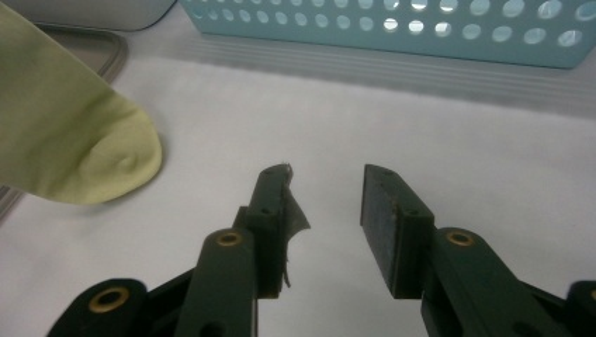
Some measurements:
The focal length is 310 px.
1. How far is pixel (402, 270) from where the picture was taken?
roughly 7.5 centimetres
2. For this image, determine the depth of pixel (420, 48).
roughly 19.2 centimetres
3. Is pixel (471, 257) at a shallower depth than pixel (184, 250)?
yep
